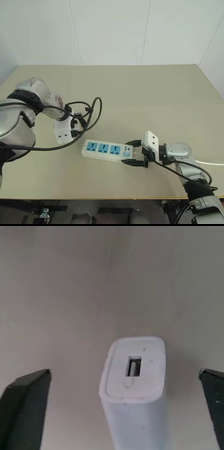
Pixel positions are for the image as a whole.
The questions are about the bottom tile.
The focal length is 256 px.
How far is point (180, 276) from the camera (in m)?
0.096
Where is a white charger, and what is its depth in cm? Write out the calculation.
Pixel: (136, 400)
Opposite edges: (102, 405), (164, 405)
Apparent size = 164 − 102 = 62 px
Actual size ≈ 2.3 cm
Distance from the camera = focal length × actual size / apparent size = 256 × 2.3 / 62 = 9.5 cm
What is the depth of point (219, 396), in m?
0.090
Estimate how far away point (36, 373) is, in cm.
10.1
